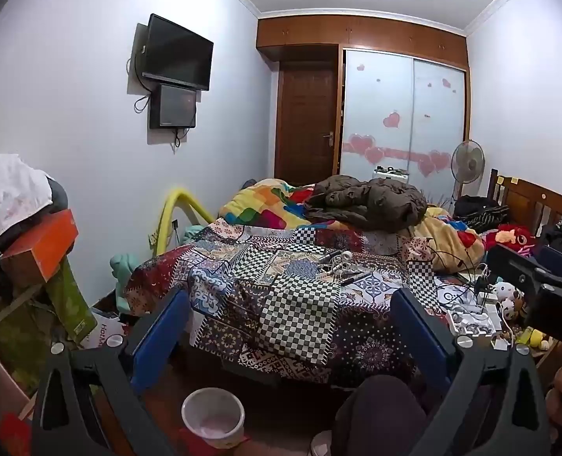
Operator: Locate a sliding-door wardrobe with one point.
Robot: (403, 119)
Operator: Find a dark television. Give the pixel, then the depth in feet.
Robot: (178, 52), 4 ft
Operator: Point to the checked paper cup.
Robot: Not visible
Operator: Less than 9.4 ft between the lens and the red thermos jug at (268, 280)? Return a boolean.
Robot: Red thermos jug not found
